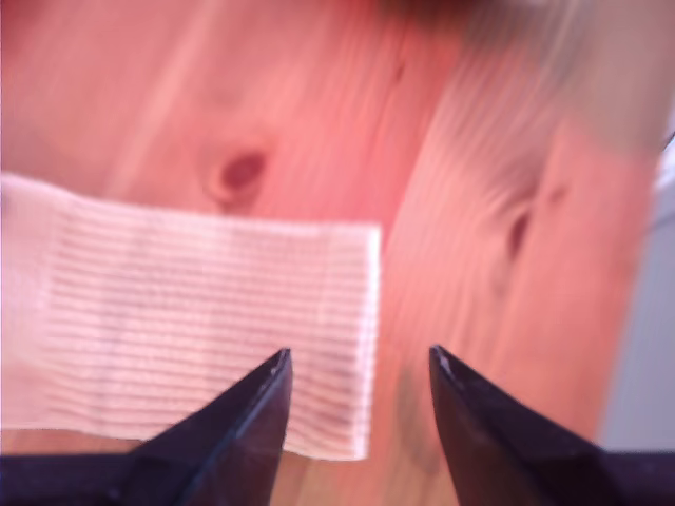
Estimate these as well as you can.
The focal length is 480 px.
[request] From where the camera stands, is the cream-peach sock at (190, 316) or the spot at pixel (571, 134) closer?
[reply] The cream-peach sock at (190, 316) sits closer.
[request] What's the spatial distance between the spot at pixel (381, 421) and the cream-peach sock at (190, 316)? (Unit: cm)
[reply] Approximately 6.8 cm.
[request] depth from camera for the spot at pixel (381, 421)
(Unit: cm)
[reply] Close to 15.1 cm.
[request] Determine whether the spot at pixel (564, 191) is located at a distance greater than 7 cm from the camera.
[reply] Yes
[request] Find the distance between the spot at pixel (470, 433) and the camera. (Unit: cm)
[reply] Around 9.9 cm.
